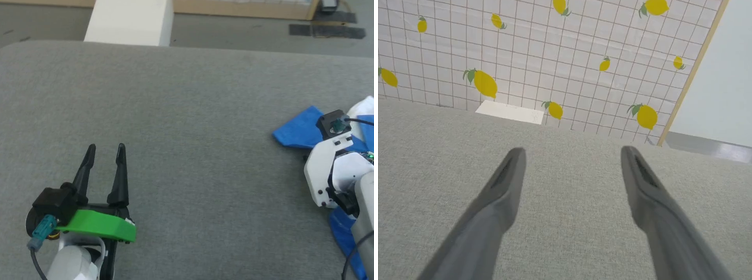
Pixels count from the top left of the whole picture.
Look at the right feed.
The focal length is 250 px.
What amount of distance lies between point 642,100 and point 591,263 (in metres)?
0.772

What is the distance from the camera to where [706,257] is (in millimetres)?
61

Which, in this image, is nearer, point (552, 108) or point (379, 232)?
point (379, 232)

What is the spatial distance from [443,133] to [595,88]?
0.633 m

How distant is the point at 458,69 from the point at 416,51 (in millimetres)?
143

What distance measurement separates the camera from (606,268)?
7.99 inches

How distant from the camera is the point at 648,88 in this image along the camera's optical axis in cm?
86.8

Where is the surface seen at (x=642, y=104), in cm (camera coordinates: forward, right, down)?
(90.1, 27.6, -12.8)

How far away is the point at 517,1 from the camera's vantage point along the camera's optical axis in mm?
734

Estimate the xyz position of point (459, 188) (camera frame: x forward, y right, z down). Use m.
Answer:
(0.248, -0.105, 0.048)

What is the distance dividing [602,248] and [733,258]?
13.2cm

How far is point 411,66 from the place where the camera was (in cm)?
84.7

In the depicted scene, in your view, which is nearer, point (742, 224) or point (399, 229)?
point (399, 229)

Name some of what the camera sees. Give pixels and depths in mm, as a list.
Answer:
- lemon-print wall panel (523,39): 793 mm

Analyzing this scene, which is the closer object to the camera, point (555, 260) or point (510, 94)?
point (555, 260)

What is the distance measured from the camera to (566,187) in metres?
0.276

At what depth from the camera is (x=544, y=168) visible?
0.980 feet

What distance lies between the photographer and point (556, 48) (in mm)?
804
